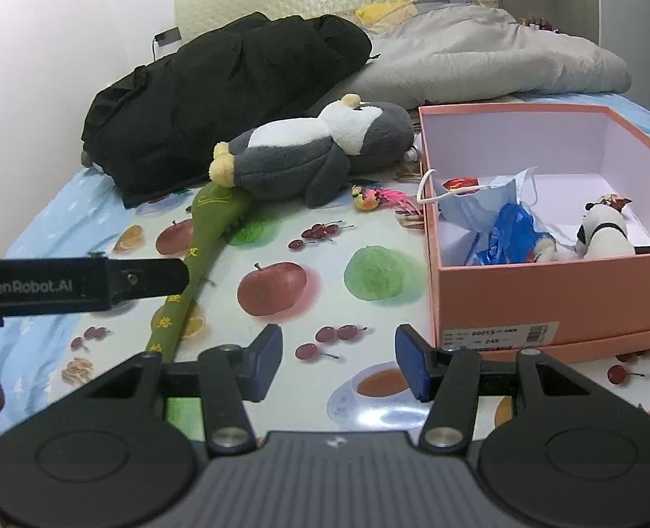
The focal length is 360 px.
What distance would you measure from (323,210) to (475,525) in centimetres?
49.3

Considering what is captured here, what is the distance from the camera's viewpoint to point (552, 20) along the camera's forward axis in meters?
1.452

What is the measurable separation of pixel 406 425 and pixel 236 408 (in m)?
0.229

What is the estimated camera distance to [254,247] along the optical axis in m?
0.482

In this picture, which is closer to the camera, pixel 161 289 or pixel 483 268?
pixel 161 289

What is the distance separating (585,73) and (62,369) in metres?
1.211

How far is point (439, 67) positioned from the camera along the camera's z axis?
2.114 ft

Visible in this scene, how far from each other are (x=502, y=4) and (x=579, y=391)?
220.7 cm

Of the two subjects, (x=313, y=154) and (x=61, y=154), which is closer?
(x=313, y=154)

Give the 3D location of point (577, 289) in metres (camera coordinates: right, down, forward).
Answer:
(0.169, 0.019, 0.203)

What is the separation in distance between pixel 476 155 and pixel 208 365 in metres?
0.500

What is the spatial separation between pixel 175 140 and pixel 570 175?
0.693 meters

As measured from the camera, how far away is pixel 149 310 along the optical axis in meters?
0.422

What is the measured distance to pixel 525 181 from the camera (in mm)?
471

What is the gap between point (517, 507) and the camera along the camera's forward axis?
1.49 inches

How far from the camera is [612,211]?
283mm

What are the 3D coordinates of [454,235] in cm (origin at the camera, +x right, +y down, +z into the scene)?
(15.4, -3.4, 41.3)

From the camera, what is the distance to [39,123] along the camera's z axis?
116.8cm

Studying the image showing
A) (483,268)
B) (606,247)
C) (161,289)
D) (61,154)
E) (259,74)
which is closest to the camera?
(161,289)

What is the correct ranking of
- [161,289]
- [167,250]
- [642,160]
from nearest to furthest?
[161,289]
[642,160]
[167,250]

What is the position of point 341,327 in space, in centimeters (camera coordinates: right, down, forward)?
(1.6, 6.2, 35.0)

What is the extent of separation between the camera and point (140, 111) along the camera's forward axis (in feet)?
2.054

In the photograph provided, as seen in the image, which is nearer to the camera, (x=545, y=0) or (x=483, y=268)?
(x=483, y=268)
